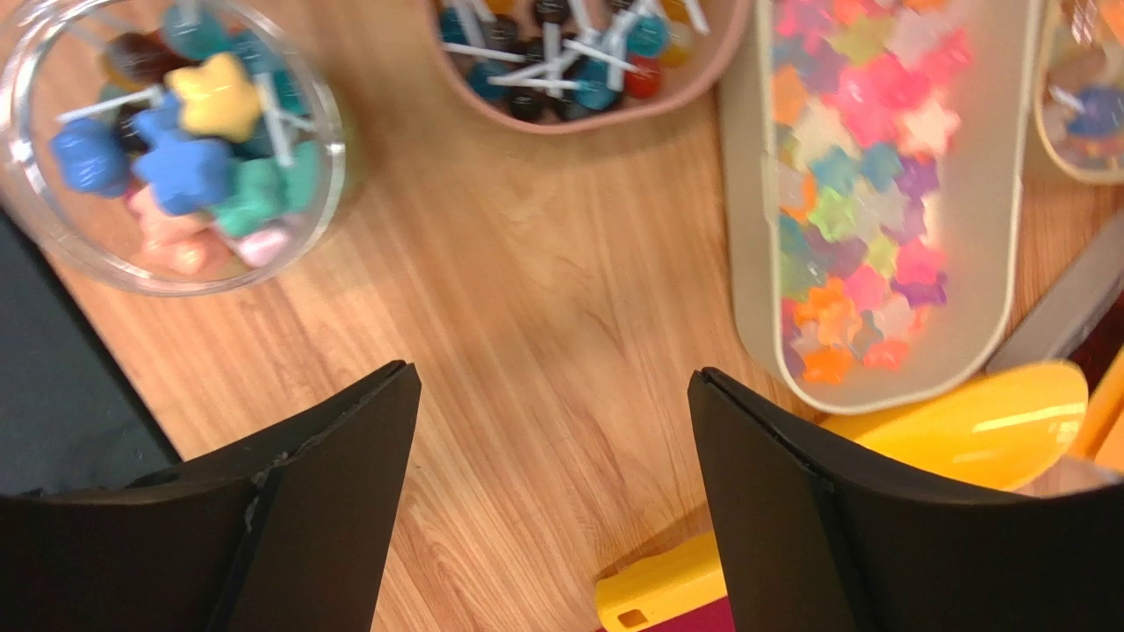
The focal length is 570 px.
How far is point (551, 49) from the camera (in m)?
0.194
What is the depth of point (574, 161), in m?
0.227
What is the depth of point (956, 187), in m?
0.234
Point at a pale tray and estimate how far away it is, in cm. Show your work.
Position in the image: (983, 263)
Edges: (726, 207), (1019, 207)
Span in the image = 1019 − 726 = 293 px
Real span ≈ 10.9 cm
Distance from the camera = focal length × real span / span in the image = 570 × 10.9 / 293 = 21.2 cm
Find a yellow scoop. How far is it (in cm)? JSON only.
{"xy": [976, 421], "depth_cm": 23.4}
